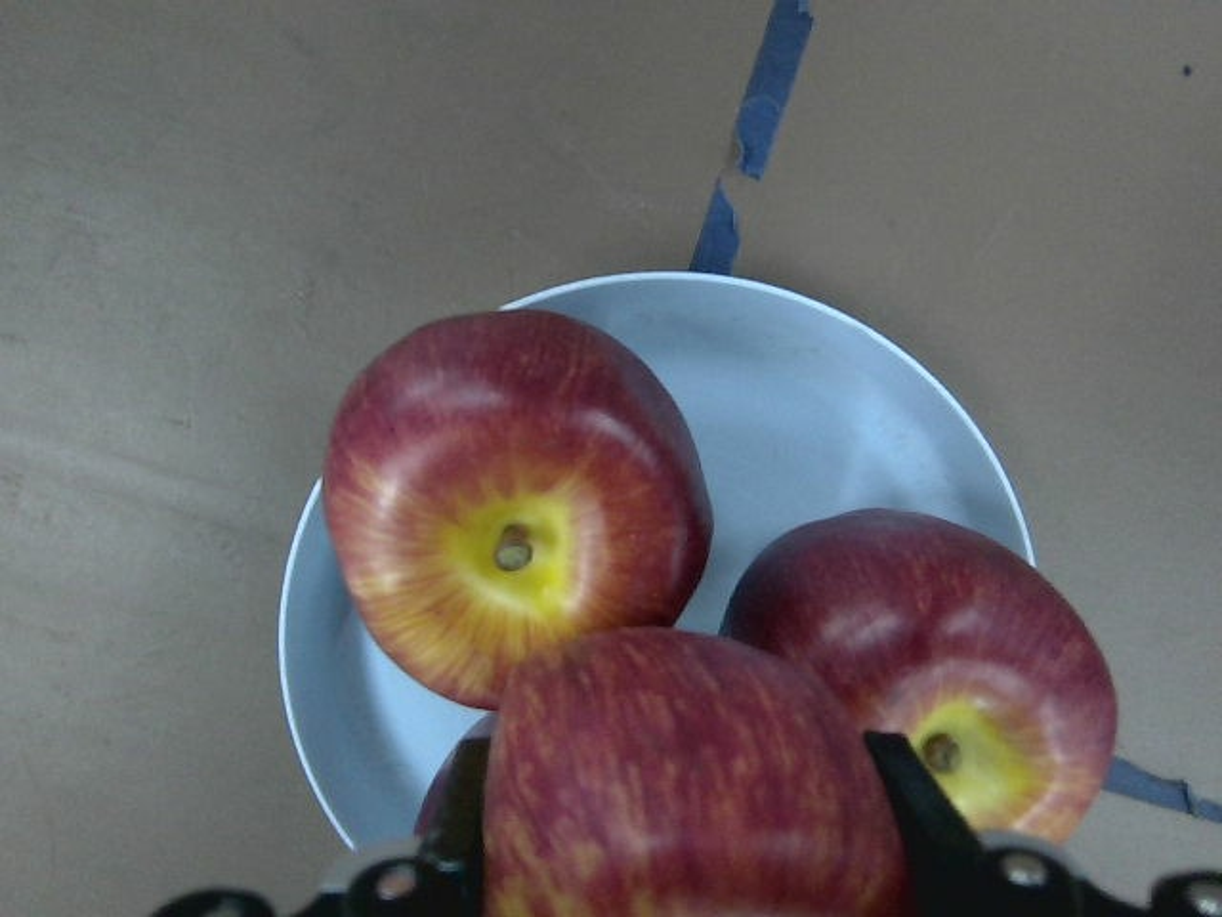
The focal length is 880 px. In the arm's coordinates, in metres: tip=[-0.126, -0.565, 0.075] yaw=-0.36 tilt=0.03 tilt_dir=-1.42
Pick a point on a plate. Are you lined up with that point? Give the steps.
Plate: at (816, 421)
Spot straight below the gripper: (658, 647)
Offset right in the picture: about 0.039 m
Offset up in the picture: about 0.060 m
Picture right, in the arm's axes = (cos(yaw), sin(yaw)) = (cos(-0.36), sin(-0.36)) = (0.936, -0.352)
Picture up, in the arm's axes = (-sin(yaw), cos(yaw)) = (0.352, 0.936)
Move = offset right * picture right + offset up * picture up = 0.039 * (0.936, -0.352) + 0.060 * (0.352, 0.936) = (0.058, 0.042) m
New position = tip + move = (-0.126, -0.565) + (0.058, 0.042) = (-0.068, -0.523) m
Length of the move = sqrt(0.058^2 + 0.042^2) = 0.072 m
Lined up (within 0.02 m)? 0.072 >= 0.02, so no
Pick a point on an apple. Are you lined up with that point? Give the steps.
Apple: at (516, 497)
Spot straight below the gripper: (658, 647)
Offset right in the picture: about -0.028 m
Offset up in the picture: about 0.052 m
Picture right, in the arm's axes = (cos(yaw), sin(yaw)) = (cos(-0.36), sin(-0.36)) = (0.936, -0.352)
Picture up, in the arm's axes = (-sin(yaw), cos(yaw)) = (0.352, 0.936)
Move = offset right * picture right + offset up * picture up = -0.028 * (0.936, -0.352) + 0.052 * (0.352, 0.936) = (-0.008, 0.059) m
New position = tip + move = (-0.126, -0.565) + (-0.008, 0.059) = (-0.134, -0.506) m
Length of the move = sqrt((-0.008)^2 + 0.059^2) = 0.060 m
Lined up (within 0.02 m)? 0.060 >= 0.02, so no
